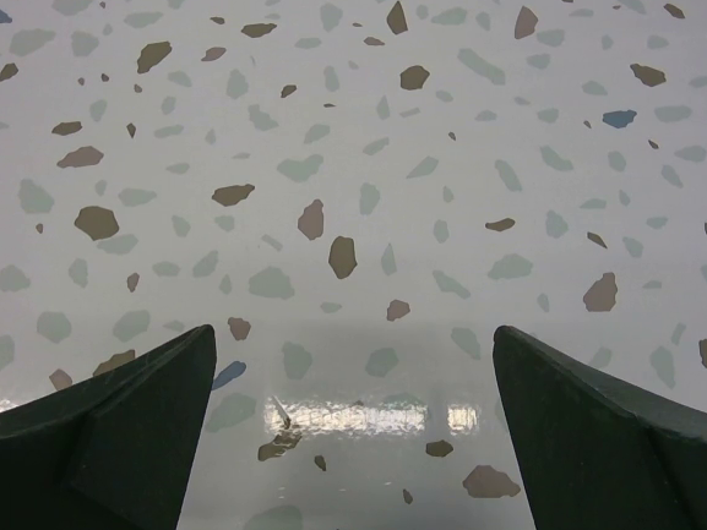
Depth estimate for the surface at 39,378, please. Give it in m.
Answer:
0.189 metres
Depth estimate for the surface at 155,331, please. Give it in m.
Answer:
0.199 metres
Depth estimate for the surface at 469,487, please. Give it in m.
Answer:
0.177 metres
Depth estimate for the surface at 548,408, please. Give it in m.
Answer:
0.106 metres
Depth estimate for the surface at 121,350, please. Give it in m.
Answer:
0.195 metres
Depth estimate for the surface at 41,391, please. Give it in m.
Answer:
0.187 metres
